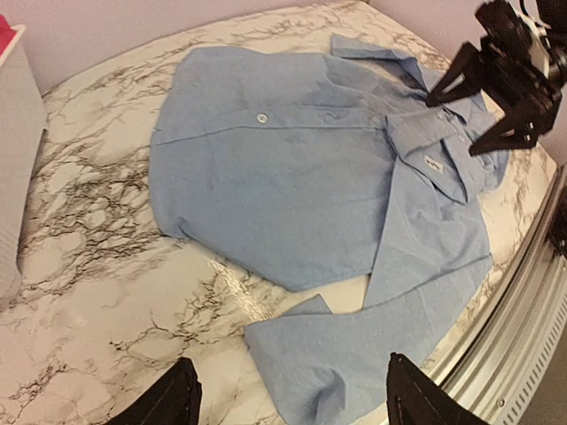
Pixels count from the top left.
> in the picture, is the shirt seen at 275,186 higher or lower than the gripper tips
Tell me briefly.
In the picture, the shirt seen at 275,186 appears higher than the gripper tips.
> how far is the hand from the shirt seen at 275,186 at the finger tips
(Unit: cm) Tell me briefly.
Approximately 27.0cm.
